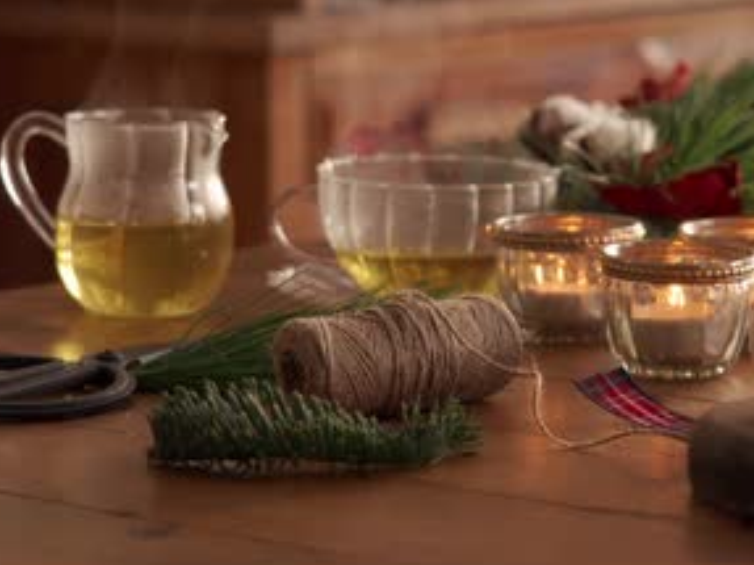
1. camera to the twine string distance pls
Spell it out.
one hundred sixty-eight centimetres
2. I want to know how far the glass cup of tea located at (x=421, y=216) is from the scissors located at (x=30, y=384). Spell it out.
twenty-eight centimetres
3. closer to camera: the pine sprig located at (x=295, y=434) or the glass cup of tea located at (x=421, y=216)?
the pine sprig
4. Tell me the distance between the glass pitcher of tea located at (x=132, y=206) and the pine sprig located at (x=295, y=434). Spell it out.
thirty-six centimetres
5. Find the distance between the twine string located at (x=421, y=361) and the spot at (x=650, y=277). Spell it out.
twelve centimetres
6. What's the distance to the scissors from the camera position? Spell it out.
one hundred seventy-two centimetres
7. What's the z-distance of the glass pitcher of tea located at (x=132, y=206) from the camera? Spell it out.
one hundred ninety-three centimetres
